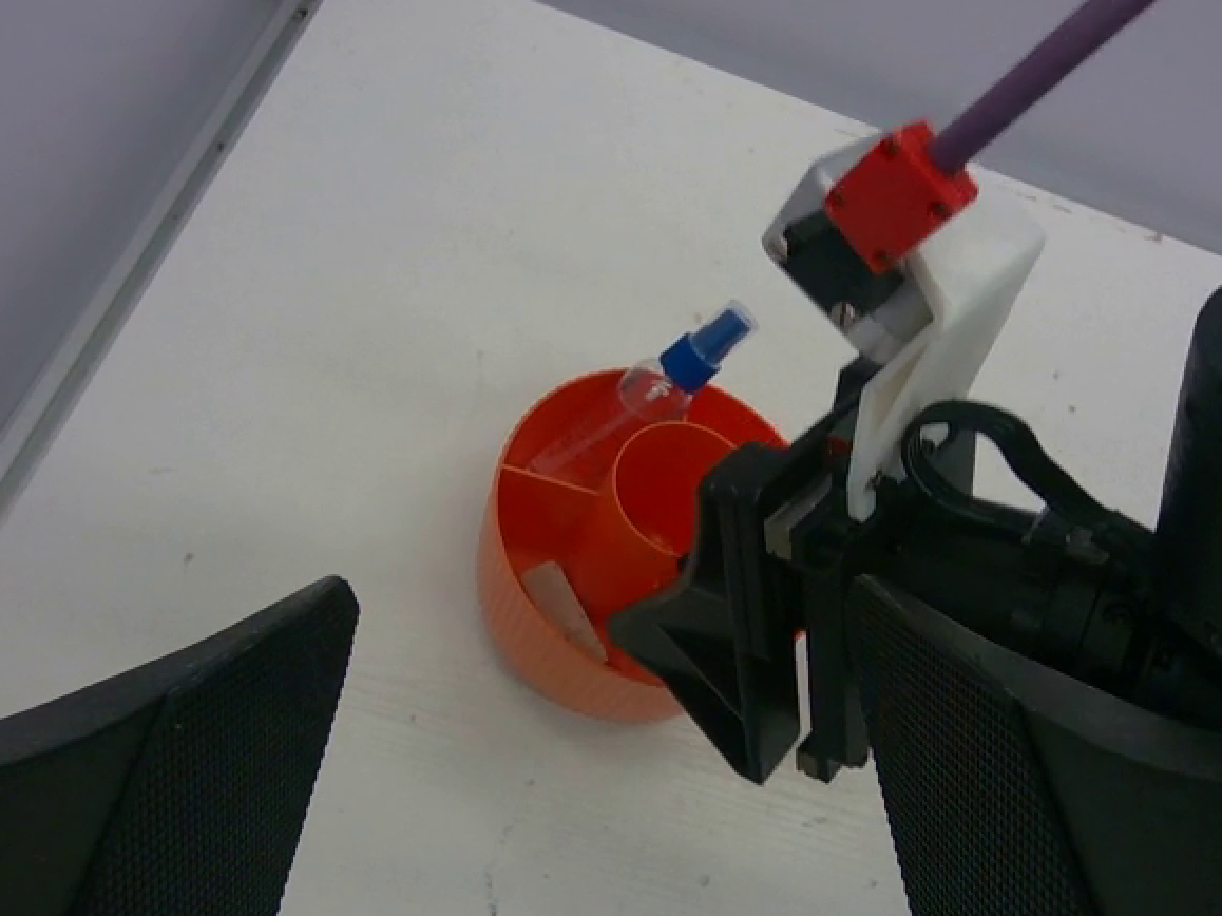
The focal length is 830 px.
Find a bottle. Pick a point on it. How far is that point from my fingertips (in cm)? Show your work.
Where the fingertips would meet: pixel (590, 634), depth ≈ 14.8 cm
Bottle: pixel (657, 387), depth ≈ 35.6 cm
Ahead = object depth − fingertip depth = 35.6 − 14.8 = 20.8 cm
Right of the fingertips ≈ 1.8 cm
Down from the fingertips ≈ -7.2 cm
Total distance = √(ahead² + right² + down²) = √(20.8² + 1.8² + (-7.2)²) = 22.1 cm
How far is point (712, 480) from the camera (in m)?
0.194
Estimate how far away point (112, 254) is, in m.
0.449
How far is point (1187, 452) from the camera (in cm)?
12.2
